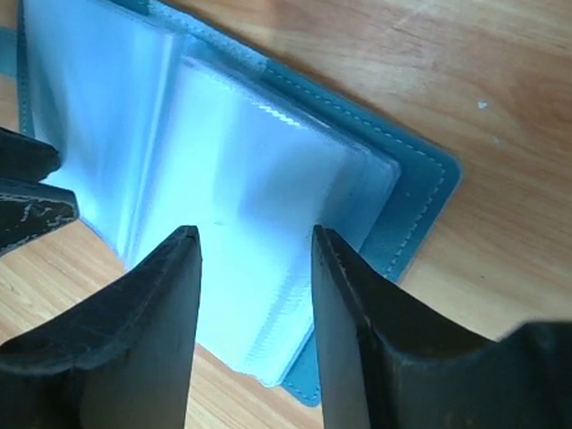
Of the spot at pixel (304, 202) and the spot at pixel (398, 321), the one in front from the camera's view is the spot at pixel (398, 321).
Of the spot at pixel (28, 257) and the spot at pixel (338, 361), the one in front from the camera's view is the spot at pixel (338, 361).
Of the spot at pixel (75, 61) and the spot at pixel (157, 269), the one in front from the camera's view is the spot at pixel (157, 269).
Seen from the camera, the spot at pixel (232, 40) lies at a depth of 15.1 cm.
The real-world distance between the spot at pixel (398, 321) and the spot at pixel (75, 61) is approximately 14.3 cm.
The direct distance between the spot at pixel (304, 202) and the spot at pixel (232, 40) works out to 5.0 cm.
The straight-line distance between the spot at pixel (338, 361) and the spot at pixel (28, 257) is 21.4 cm.
